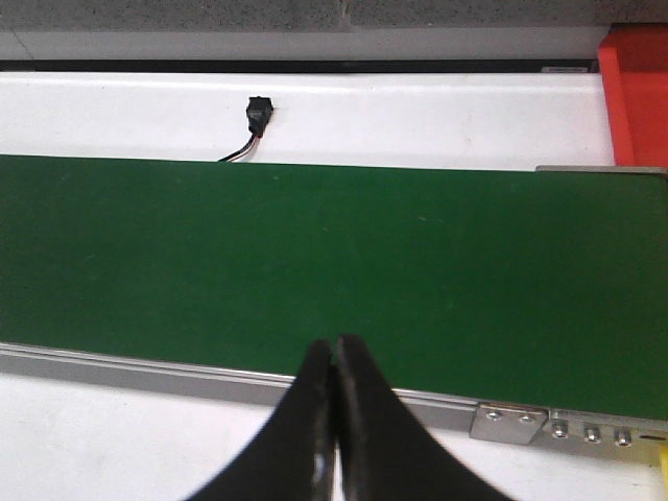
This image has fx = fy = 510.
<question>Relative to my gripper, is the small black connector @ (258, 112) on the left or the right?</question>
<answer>left</answer>
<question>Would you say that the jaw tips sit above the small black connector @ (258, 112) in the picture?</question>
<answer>no</answer>
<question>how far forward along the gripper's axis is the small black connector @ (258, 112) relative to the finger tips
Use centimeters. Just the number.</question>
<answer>38.8</answer>
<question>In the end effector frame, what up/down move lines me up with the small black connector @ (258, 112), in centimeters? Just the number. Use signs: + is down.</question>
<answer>-1.3</answer>
